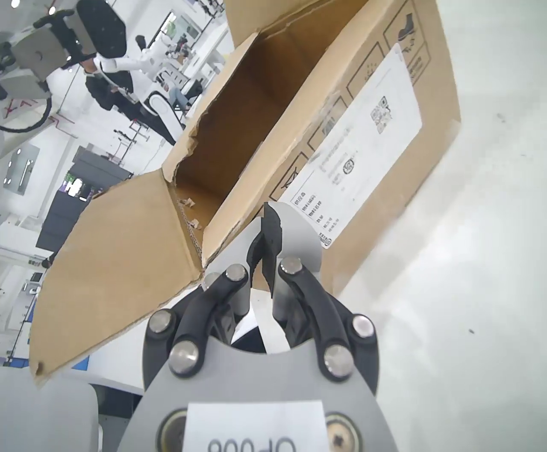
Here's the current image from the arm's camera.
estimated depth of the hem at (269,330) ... can't see any hem
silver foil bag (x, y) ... not in this picture
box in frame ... yes
